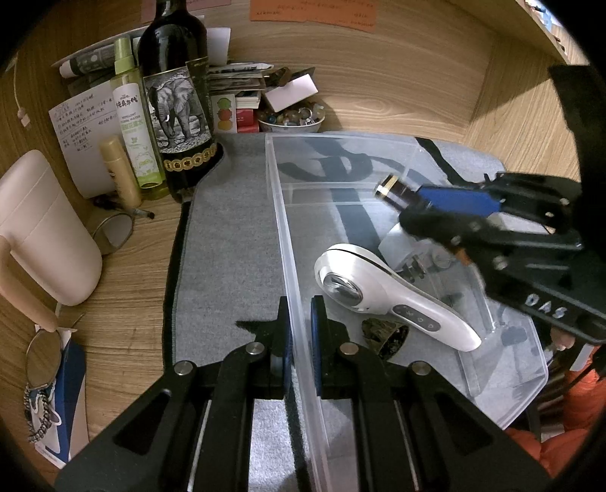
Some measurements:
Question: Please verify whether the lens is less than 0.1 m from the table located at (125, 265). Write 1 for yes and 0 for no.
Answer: 0

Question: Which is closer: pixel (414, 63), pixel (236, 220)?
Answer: pixel (236, 220)

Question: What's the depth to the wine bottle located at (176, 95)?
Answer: approx. 0.151 m

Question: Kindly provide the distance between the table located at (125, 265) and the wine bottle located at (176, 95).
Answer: approx. 0.176 m

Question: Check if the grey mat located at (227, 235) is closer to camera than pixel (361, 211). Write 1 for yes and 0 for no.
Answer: 1

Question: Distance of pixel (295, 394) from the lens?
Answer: approx. 0.132 m

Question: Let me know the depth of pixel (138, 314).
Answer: approx. 0.164 m

